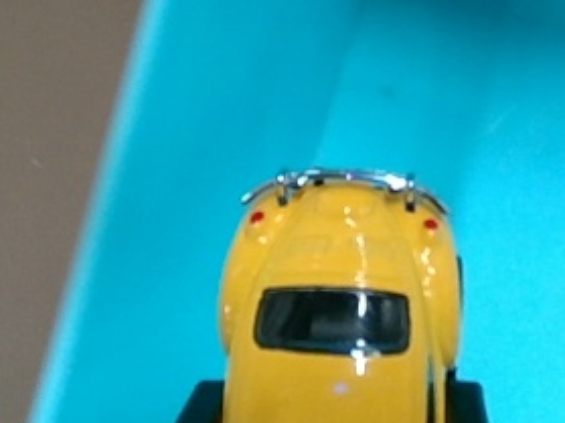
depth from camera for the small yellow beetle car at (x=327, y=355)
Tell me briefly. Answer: Roughly 14.0 cm from the viewpoint.
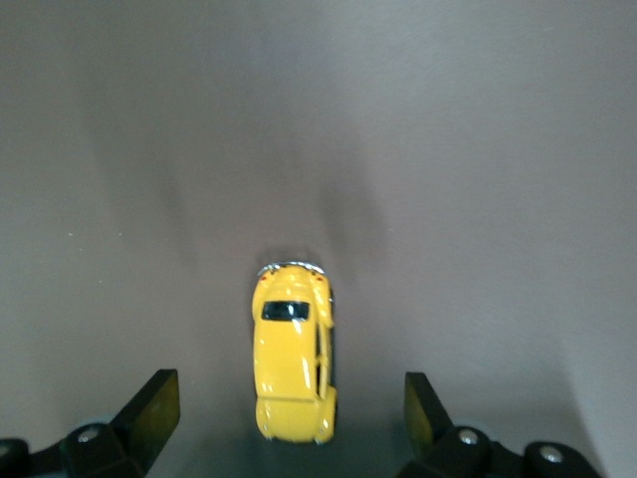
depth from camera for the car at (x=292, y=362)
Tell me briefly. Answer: Roughly 19.1 cm from the viewpoint.
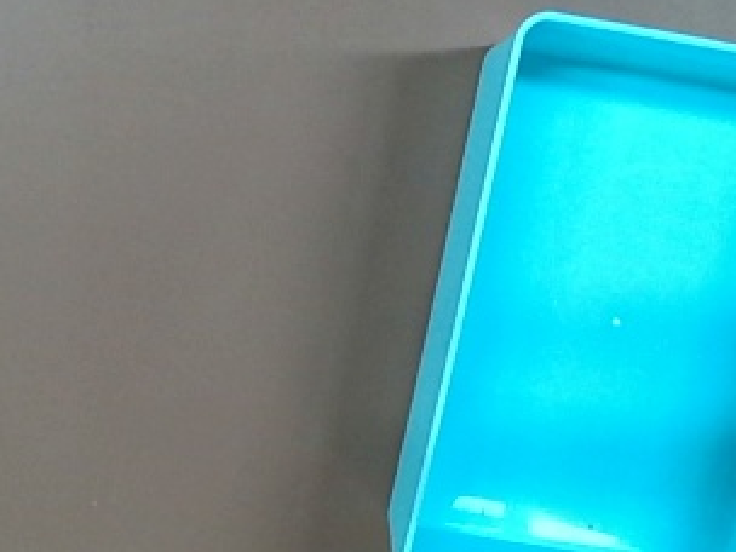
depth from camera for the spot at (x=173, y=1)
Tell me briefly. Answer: Roughly 51.6 cm from the viewpoint.
